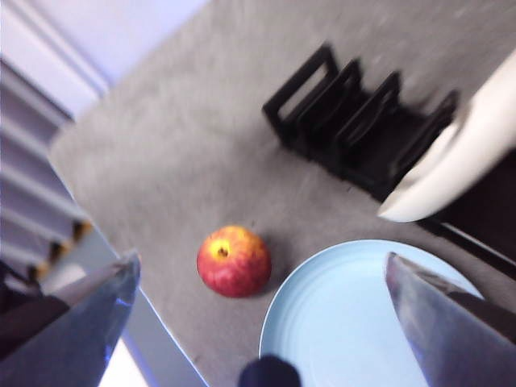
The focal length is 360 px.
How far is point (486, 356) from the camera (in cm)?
8.4
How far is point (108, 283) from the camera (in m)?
0.106
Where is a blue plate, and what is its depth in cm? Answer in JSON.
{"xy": [332, 322], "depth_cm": 34.6}
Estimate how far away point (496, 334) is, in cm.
8.1
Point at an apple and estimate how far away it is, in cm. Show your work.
Position in the image: (234, 257)
Endpoints: (203, 241), (265, 283)
Apparent span = sqrt((265 - 203)**2 + (283 - 241)**2) = 75 px
True span ~ 7.7 cm
Distance = focal length * true span / apparent span = 360 * 7.7 / 75 = 37.0 cm
